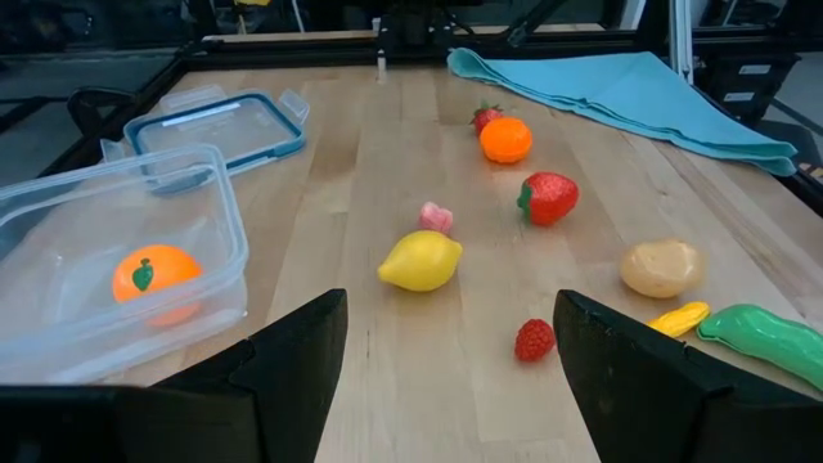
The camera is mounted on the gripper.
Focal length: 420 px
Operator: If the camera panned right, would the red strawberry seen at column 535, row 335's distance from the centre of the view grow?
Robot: no
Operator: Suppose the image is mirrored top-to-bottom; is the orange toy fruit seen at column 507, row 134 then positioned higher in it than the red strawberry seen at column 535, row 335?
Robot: no
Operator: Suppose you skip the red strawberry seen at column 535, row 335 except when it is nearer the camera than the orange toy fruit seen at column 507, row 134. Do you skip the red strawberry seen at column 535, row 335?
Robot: no
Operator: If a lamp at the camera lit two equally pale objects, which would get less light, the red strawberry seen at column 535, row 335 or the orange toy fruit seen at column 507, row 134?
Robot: the orange toy fruit
